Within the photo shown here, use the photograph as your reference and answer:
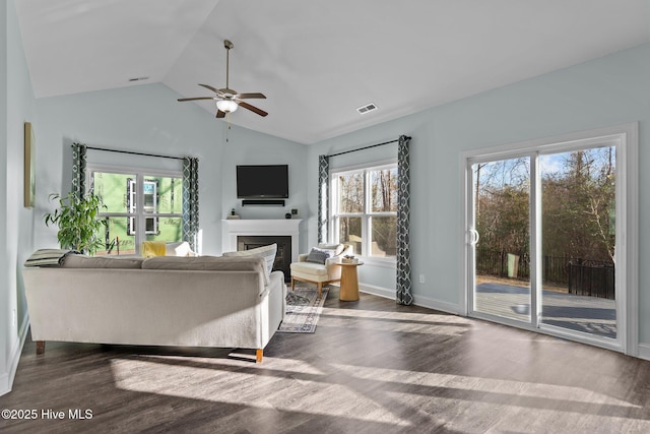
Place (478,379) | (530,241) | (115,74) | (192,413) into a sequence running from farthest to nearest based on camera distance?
(115,74), (530,241), (478,379), (192,413)

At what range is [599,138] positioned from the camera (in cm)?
351

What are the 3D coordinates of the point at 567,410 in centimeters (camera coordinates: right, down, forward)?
(157, 125, 236)

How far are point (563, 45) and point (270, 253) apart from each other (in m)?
3.40

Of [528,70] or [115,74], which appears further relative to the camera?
[115,74]

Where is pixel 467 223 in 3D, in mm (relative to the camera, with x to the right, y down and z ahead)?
(1816, 78, 4633)

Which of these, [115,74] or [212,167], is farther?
[212,167]

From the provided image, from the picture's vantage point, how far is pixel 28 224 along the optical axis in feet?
13.9

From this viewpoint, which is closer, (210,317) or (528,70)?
(210,317)

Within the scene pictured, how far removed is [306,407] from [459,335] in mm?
2113

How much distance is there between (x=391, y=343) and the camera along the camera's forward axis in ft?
11.8

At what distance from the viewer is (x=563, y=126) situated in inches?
146

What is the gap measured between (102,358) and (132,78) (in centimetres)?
439

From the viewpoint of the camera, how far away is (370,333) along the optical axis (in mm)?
3885

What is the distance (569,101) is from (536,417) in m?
3.02

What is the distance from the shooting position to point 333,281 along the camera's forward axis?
229 inches

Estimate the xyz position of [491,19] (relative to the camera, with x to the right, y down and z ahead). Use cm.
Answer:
(151, -180, 332)

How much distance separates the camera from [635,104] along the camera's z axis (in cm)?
326

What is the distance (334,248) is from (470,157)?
270 cm

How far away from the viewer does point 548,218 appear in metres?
3.95

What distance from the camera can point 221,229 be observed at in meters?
7.25

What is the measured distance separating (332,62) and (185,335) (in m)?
3.55

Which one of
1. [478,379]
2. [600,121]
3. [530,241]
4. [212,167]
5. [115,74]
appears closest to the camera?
[478,379]
